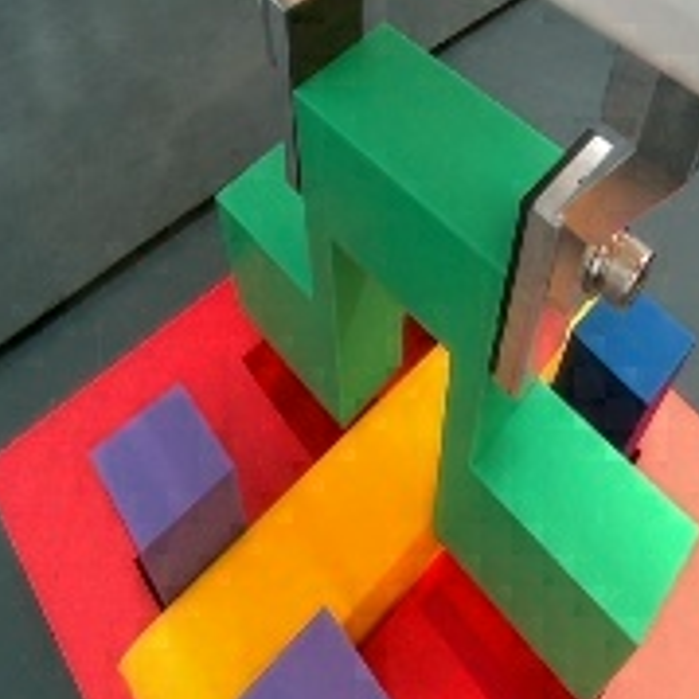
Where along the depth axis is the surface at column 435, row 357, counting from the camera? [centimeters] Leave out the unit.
22.8

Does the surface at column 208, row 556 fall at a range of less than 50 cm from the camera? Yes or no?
yes

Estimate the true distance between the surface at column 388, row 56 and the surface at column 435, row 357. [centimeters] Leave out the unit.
9.3

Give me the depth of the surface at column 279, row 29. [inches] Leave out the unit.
5.9

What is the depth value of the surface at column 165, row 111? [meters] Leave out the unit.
0.363

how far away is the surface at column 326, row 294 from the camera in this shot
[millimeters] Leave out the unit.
192

